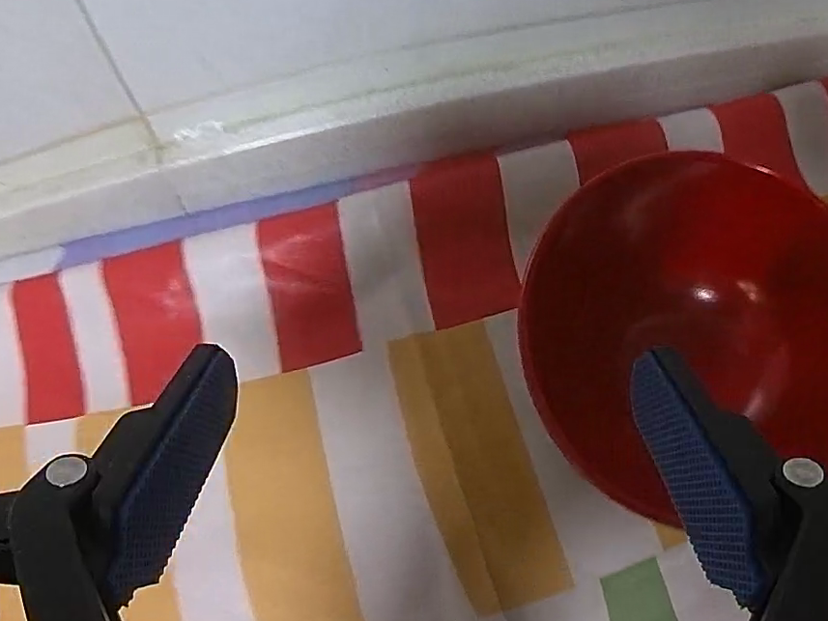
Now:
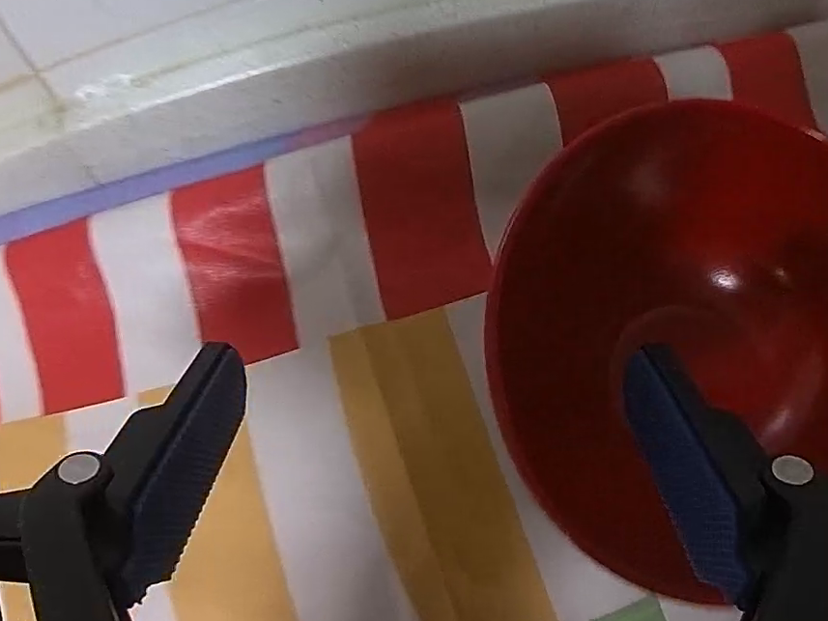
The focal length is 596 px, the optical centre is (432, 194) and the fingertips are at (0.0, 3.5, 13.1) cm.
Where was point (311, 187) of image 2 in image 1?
[375, 221]
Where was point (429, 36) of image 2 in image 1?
[473, 100]
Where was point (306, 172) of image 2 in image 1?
[371, 208]
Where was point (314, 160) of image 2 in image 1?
[378, 199]
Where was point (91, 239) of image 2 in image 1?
[184, 258]
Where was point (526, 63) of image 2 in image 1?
[551, 123]
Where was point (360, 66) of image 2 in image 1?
[417, 123]
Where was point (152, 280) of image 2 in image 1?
[236, 294]
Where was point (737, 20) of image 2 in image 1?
[732, 83]
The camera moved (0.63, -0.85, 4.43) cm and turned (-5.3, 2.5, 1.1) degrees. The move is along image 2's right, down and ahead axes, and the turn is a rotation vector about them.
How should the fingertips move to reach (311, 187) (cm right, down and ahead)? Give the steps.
Same point in image 1: (375, 221)
Lens distortion: small
Corrected for the turn = (375, 221) rotated by (5.3, -2.5, -1.1) degrees = (349, 167)
Disparity in x = 349 − 311 = 38 px
Pixels from centre = 349 − 432 = -83 px
Depth = (focal length × move right − pixels from centre × move ahead) / disparity = (596 × 0.63 − (-83) × 4.43) / 38 = (375.48 − (-367.69)) / 38 = 743.17 / 38 = 19.6 cm
Right of the camera = (x − centre x) × depth / focal length = (311 − 432) × 19.6 / 596 = -4.0 cm
Down from the camera = (y − centre y) × depth / focal length = (187 − 194) × 19.6 / 596 = -0.2 cm
From the fingertips = (right, down, depth) − fingertips = (-4.0, -0.2, 19.6) − (0.0, 3.5, 13.1) = (-4.0, -3.7, 6.5) cm
Between the fingers? no
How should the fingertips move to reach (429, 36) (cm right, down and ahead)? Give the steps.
Same point in image 1: (473, 100)
Lens distortion: small
Corrected for the turn = (473, 100) rotated by (5.3, -2.5, -1.1) degrees = (445, 42)
Disparity in x = 445 − 429 = 16 px
Pixels from centre = 445 − 432 = 13 px
Depth = (focal length × move right − pixels from centre × move ahead) / disparity = (596 × 0.63 − 13 × 4.43) / 16 = (375.48 − 57.59) / 16 = 317.89 / 16 = 19.9 cm
Right of the camera ≈ -0.1 cm
Down from the camera ≈ -5.4 cm
From the fingertips = (right, down, depth) − fingertips = (-0.1, -5.4, 19.9) − (0.0, 3.5, 13.1) = (-0.1, -8.9, 6.8) cm
Between the fingers? no
